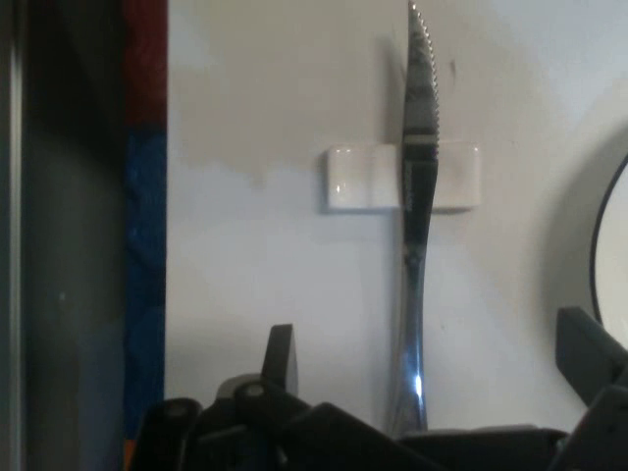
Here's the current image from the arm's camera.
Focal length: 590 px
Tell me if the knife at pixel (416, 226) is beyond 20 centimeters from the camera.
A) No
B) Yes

B) Yes

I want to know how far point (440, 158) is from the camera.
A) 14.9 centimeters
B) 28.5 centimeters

B) 28.5 centimeters

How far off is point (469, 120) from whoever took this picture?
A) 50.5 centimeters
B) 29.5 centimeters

B) 29.5 centimeters

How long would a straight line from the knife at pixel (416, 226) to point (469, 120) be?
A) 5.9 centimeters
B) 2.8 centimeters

A) 5.9 centimeters

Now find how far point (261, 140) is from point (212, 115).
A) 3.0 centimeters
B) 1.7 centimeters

A) 3.0 centimeters

